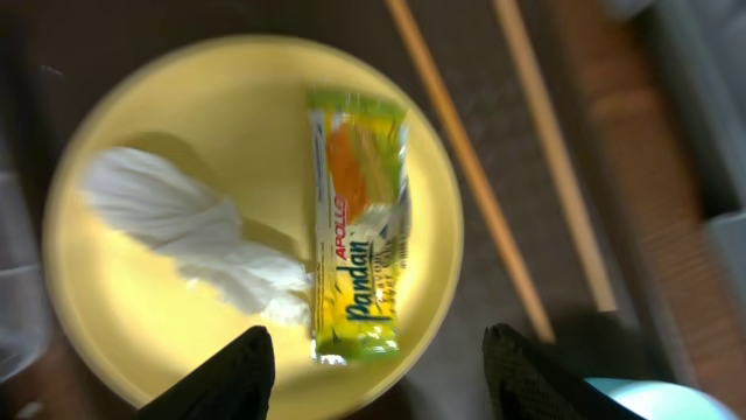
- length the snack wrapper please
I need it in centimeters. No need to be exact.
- approx. 13 cm
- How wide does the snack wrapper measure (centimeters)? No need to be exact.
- approx. 5 cm
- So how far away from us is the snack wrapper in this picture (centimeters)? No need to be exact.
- approx. 20 cm
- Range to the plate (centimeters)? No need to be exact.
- approx. 19 cm
